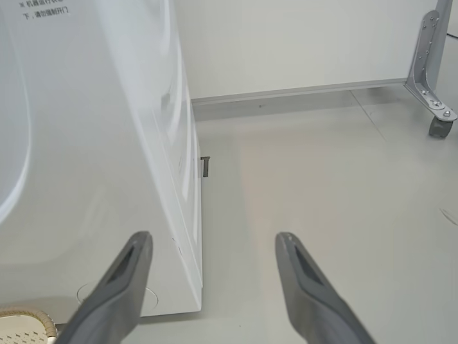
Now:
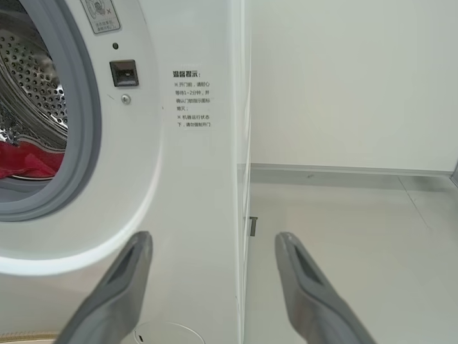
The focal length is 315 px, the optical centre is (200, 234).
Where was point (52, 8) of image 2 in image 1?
out of view
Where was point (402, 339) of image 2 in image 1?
[365, 258]
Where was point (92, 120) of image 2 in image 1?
out of view
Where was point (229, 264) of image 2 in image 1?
[153, 202]
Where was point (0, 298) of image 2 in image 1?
out of view
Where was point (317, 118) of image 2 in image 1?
[256, 34]
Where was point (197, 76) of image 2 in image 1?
out of view
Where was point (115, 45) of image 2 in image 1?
out of view
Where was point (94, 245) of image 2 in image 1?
out of view
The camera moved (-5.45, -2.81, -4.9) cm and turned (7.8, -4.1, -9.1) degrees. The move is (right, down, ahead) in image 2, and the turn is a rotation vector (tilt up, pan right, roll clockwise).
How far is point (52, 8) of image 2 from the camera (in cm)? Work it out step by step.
Same point in image 1: out of view, so can't triangulate
Estimated depth ≈ 24.2 cm
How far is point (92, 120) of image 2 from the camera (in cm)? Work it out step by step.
Same point in image 1: out of view, so can't triangulate
Estimated depth ≈ 28.8 cm
